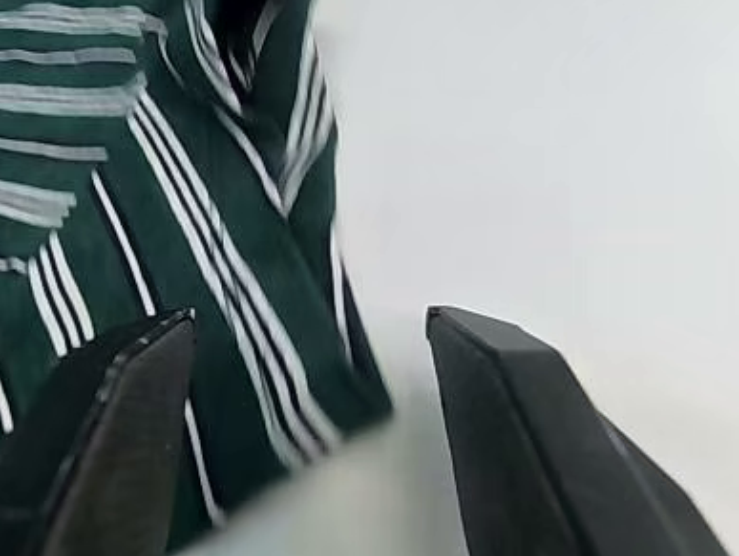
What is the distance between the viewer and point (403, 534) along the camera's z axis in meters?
0.101

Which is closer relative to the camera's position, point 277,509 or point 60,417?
point 60,417

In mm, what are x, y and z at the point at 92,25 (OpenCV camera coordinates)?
(-98, -89, 201)

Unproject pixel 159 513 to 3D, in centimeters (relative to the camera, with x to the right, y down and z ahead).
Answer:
(-2.9, 3.2, 7.5)

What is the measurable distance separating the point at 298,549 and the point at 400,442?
0.089 ft

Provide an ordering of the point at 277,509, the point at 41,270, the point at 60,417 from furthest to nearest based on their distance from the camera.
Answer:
the point at 41,270 > the point at 277,509 > the point at 60,417

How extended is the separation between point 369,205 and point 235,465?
65mm

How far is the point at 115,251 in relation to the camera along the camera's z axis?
0.145 meters

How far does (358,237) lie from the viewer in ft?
0.435

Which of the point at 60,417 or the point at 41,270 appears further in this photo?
the point at 41,270

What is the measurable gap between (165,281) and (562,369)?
0.097 meters

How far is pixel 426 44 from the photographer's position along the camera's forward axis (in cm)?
15.9

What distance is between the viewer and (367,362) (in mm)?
116

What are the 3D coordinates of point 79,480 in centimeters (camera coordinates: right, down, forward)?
(-2.9, 2.0, 5.4)

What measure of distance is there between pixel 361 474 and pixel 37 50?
205 mm

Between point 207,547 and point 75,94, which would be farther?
point 75,94

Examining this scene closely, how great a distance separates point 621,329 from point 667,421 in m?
0.017

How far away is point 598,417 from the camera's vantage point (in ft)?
0.215

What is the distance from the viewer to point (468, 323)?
0.278ft

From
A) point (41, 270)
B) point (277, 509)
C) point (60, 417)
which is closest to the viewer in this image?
point (60, 417)

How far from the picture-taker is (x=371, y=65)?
0.159m

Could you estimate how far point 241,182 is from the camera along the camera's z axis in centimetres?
14.3
